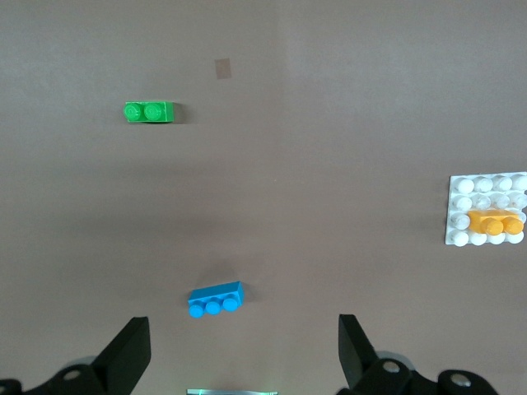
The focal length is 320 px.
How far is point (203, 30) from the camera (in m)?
0.497
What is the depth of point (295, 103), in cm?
52.3
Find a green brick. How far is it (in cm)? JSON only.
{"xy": [137, 111], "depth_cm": 48.5}
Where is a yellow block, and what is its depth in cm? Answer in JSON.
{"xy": [492, 222], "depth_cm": 51.0}
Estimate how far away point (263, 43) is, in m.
0.500
